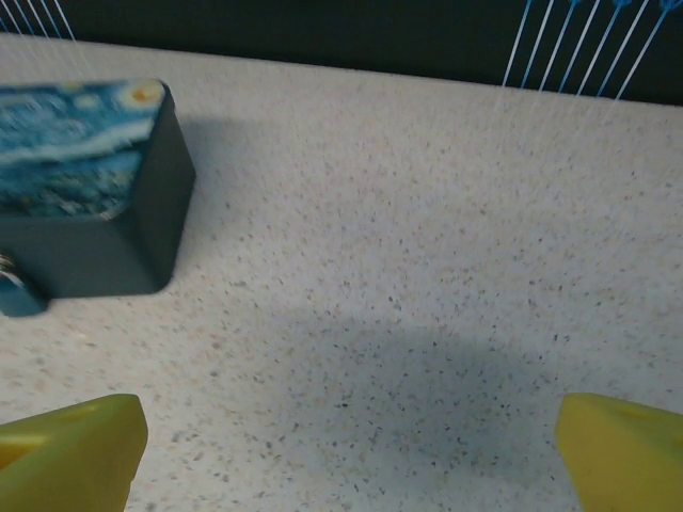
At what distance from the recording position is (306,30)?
43.1cm

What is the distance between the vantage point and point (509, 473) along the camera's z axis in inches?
7.91

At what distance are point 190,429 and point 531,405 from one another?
0.180m

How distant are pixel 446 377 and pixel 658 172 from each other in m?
0.266

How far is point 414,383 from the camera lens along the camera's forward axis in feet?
0.751

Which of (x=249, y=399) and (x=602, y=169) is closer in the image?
(x=249, y=399)

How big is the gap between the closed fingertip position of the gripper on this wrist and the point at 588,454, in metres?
0.049

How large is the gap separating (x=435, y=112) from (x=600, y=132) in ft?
0.482

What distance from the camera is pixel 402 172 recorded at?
338mm

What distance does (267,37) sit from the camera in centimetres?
44.7

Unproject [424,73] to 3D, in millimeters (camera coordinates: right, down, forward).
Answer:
(85, -197, 437)

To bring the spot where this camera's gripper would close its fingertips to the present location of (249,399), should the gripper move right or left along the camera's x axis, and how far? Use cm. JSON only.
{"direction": "left", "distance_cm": 5.2}

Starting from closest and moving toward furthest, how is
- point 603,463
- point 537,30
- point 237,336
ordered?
1. point 603,463
2. point 237,336
3. point 537,30

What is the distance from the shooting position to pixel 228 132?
0.371 meters

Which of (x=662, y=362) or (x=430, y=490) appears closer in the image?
(x=430, y=490)

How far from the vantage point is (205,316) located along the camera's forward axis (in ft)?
0.837

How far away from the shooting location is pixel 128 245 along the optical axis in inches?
8.93

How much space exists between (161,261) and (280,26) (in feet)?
1.012

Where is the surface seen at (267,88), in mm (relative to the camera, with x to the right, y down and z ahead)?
(-76, -173, 417)

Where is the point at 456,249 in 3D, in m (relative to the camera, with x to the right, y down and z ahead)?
(0.078, -0.008, 0.288)

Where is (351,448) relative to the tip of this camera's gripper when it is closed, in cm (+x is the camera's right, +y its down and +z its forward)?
(0.3, 6.0, 11.5)

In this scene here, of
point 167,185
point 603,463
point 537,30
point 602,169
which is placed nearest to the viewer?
point 603,463

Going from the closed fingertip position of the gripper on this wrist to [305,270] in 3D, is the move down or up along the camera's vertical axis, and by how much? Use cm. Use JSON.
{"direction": "up", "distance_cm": 2.8}

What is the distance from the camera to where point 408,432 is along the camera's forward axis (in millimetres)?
213

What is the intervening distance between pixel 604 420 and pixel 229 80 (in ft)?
1.451

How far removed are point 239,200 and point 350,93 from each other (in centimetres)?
17.4

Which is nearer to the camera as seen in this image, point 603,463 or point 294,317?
point 603,463
